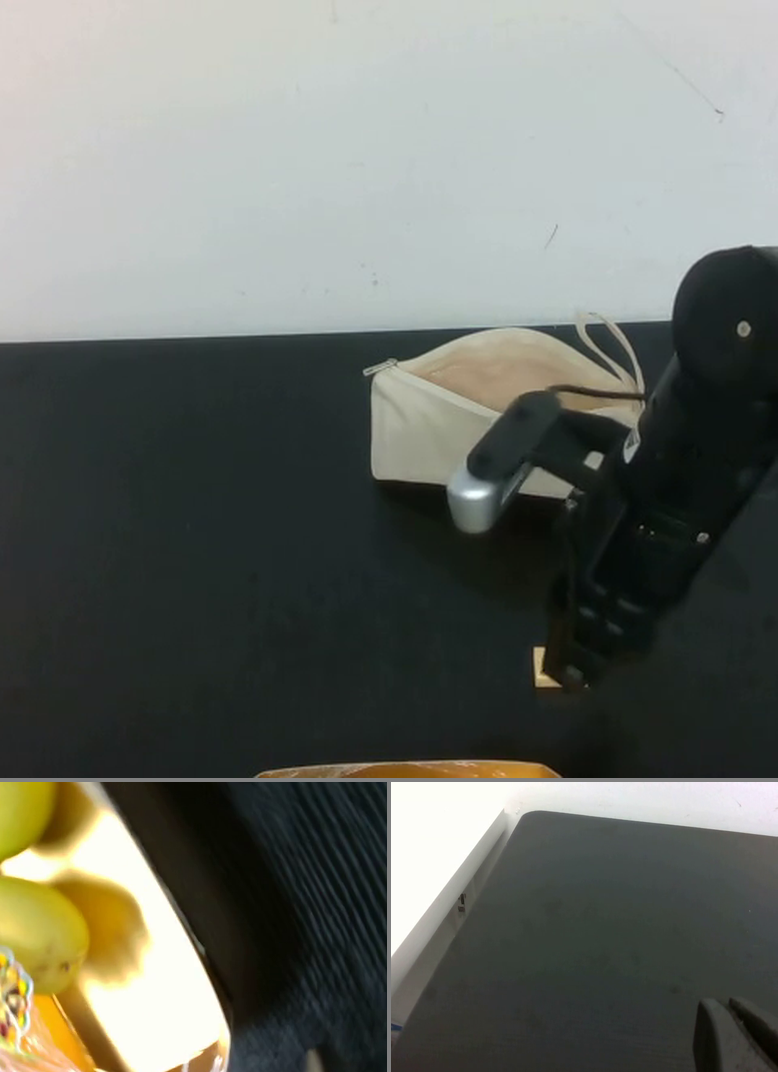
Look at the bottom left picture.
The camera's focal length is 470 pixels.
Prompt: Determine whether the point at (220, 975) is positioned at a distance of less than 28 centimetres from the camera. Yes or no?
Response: yes

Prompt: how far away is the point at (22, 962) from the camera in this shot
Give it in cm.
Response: Roughly 18.2 centimetres.

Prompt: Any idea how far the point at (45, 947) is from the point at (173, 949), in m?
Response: Estimated: 0.058 metres.

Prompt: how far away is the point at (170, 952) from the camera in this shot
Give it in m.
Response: It's about 0.221 metres away.

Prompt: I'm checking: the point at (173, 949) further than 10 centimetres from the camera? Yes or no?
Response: yes

